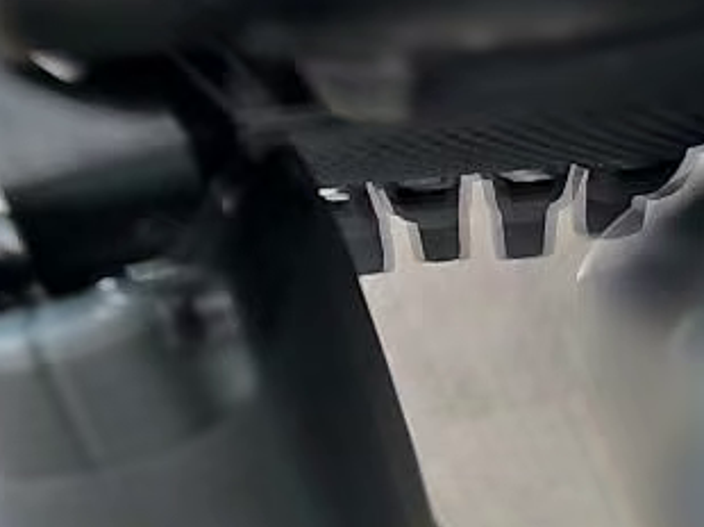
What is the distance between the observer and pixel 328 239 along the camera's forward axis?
0.208ft

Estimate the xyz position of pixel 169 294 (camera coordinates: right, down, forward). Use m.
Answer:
(-0.012, 0.002, 0.047)

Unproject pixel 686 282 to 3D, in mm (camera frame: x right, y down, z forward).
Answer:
(59, 3, 115)

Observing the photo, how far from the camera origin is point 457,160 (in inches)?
3.23

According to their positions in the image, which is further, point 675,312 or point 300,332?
point 675,312

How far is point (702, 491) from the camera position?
8.4 cm

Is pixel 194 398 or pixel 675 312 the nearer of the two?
pixel 194 398

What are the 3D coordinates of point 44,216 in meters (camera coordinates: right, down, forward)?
(-0.023, -0.003, 0.058)

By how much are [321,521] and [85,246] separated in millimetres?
29

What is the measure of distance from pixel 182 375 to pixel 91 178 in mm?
19

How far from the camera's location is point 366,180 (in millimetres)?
90

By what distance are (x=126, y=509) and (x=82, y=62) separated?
0.03 metres

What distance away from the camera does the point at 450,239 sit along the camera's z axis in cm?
13.5

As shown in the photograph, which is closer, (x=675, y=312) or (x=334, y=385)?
(x=334, y=385)

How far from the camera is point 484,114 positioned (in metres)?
0.07

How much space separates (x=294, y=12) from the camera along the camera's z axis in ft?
0.17

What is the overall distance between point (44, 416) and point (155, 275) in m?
0.01

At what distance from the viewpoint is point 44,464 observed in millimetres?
48

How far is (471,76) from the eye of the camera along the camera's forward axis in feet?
0.20
